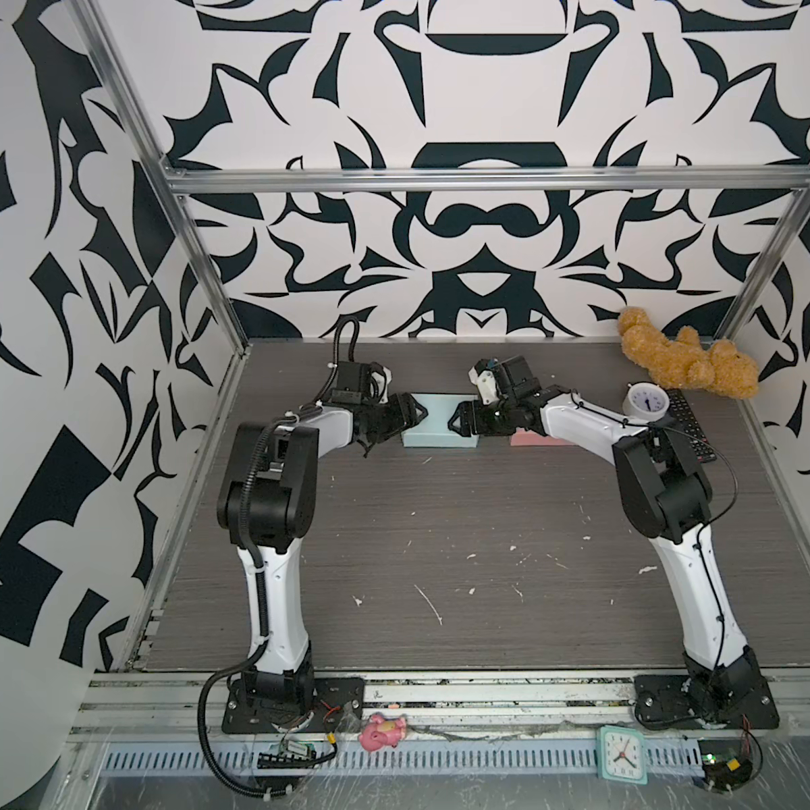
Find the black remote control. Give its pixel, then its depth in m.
(699, 449), 1.036 m
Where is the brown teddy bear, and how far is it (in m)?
(682, 361), 1.088 m
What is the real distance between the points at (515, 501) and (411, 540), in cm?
20.7
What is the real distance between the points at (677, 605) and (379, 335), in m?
0.880
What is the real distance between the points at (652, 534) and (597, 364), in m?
0.698
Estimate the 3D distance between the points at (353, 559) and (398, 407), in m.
0.282
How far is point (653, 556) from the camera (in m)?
0.669
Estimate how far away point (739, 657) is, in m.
0.657
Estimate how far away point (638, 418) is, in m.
1.078
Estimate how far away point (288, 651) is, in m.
0.635
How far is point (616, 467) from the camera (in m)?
0.634
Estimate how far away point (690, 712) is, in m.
0.738
